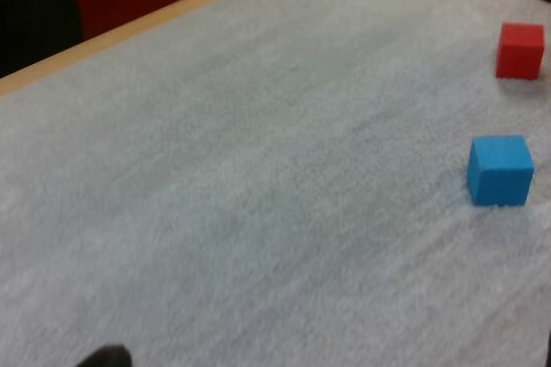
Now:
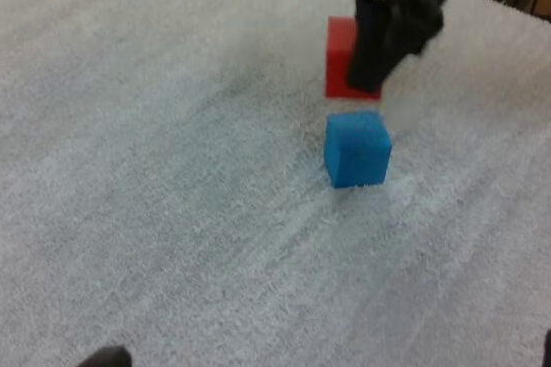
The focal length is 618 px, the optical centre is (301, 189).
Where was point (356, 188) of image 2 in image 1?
[496, 207]
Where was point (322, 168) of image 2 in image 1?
[464, 187]
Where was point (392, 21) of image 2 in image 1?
moved
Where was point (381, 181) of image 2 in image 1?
[522, 203]
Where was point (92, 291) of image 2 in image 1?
[250, 271]
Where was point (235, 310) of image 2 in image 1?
[369, 303]
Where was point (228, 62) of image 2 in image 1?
[384, 91]
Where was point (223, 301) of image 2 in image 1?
[359, 294]
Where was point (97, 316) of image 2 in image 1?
[252, 292]
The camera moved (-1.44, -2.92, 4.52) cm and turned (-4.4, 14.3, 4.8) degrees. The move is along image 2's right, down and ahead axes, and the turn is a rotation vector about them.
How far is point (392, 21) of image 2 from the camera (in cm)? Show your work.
Same point in image 1: it moved, so can't triangulate
Depth ≈ 35.6 cm
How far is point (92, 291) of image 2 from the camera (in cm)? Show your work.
Same point in image 1: (250, 271)
Lens distortion: small
With the camera's turn undone = (250, 271) rotated by (4.4, -14.3, -4.8) degrees = (95, 237)
Disparity in y = 237 - 291 = -54 px
Pixels from centre = 237 - 189 = 48 px
Depth = (focal length · move down - pixels from centre · move ahead) / disparity = (618 · (-2.92) - 48 · 4.52) / (-54) = (-1804.56 - 216.96) / (-54) = -2021.52 / (-54) = 37.4 cm
